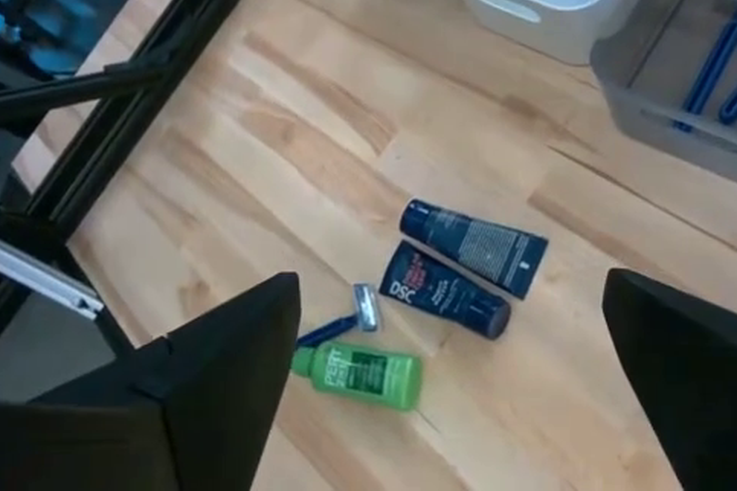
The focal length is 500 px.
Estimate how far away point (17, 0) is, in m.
2.266
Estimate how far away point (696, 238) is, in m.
0.313
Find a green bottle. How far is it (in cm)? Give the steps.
Pixel: (363, 374)
Endpoints: (351, 396), (363, 346)
Span in pixels = √((363 − 351)² + (396 − 346)²) = 51 px
Real span ≈ 3.5 cm
Distance from the camera = focal length × real span / span in pixels = 500 × 3.5 / 51 = 34.3 cm
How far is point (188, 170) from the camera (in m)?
0.512
